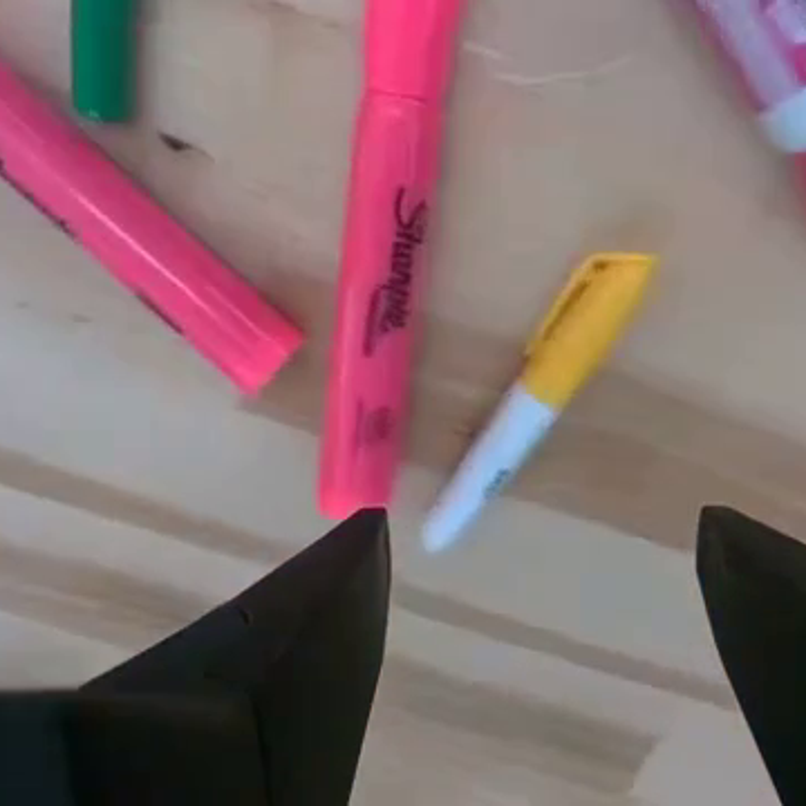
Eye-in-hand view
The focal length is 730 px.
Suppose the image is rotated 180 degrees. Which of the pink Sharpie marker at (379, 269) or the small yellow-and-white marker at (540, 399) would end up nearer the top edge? the small yellow-and-white marker
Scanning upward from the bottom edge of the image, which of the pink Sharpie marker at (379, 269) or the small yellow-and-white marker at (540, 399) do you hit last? the pink Sharpie marker
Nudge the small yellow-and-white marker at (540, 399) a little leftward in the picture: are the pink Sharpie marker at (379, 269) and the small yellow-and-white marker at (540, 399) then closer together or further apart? closer together
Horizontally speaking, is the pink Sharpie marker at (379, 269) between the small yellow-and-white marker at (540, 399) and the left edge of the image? yes
